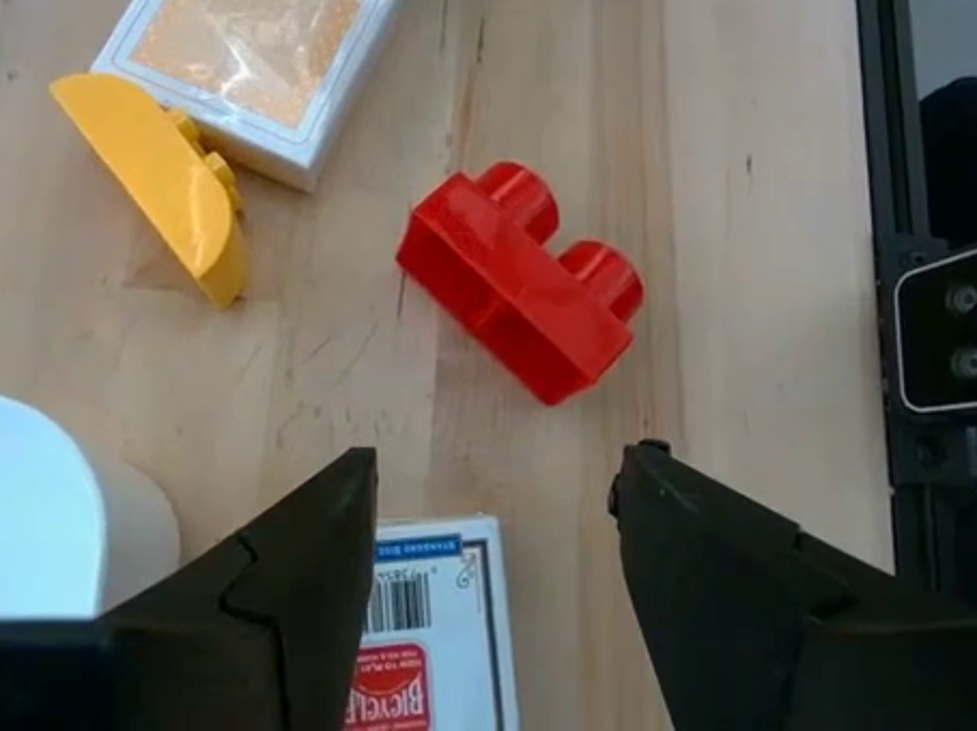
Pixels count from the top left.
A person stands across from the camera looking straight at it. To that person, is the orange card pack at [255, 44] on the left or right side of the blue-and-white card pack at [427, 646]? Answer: right
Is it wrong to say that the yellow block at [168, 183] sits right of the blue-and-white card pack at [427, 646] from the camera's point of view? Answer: yes
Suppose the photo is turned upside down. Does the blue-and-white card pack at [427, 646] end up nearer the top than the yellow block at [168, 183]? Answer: yes
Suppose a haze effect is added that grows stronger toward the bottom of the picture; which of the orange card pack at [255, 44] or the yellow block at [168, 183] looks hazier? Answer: the yellow block
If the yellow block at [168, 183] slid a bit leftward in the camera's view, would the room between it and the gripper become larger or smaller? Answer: larger
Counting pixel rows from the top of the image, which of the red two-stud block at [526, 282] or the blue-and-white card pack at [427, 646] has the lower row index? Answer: the red two-stud block
